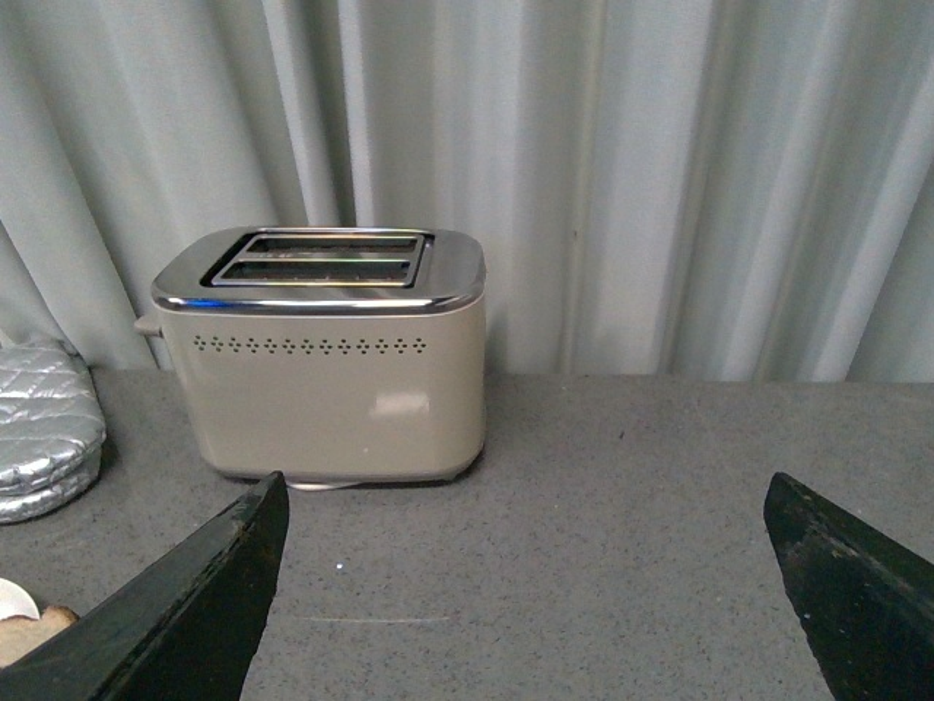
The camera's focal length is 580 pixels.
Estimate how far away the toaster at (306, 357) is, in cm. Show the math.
Real size ≈ 23.5 cm
Endpoints: (171, 357), (483, 357)
Apparent size = 483 - 171 = 312 px
Distance from the camera = focal length * real size / apparent size = 580 * 23.5 / 312 = 43.7 cm
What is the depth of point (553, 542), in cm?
44.7
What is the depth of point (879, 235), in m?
0.552
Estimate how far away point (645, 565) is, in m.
0.427
